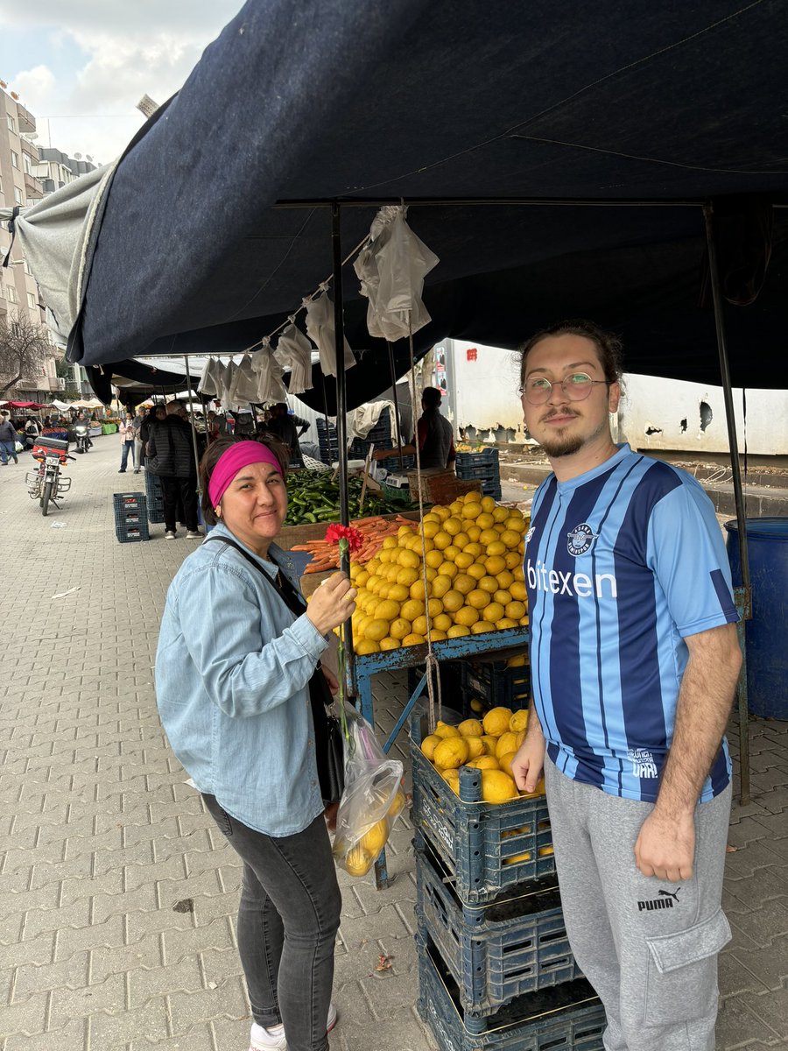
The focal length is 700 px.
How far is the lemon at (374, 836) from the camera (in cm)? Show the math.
Endpoints: (388, 822), (364, 850)
Physical span ~ 12.2 cm
Apparent span = sqrt((388 - 364)**2 + (850 - 822)**2) = 37 px
Depth = focal length * physical span / apparent span = 700 * 12.2 / 37 = 230.8 cm
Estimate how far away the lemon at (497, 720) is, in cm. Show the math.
Endpoints: (497, 707), (497, 738)
Physical span ~ 11.9 cm
Apparent span = 738 - 707 = 31 px
Depth = focal length * physical span / apparent span = 700 * 11.9 / 31 = 268.7 cm
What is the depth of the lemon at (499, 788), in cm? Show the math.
Endpoints: (481, 787), (516, 787)
Physical span ~ 10.6 cm
Apparent span = 516 - 481 = 35 px
Depth = focal length * physical span / apparent span = 700 * 10.6 / 35 = 212.0 cm
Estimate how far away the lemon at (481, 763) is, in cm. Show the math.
Endpoints: (466, 765), (499, 763)
Physical span ~ 11.0 cm
Apparent span = sqrt((499 - 466)**2 + (765 - 763)**2) = 33 px
Depth = focal length * physical span / apparent span = 700 * 11.0 / 33 = 233.3 cm
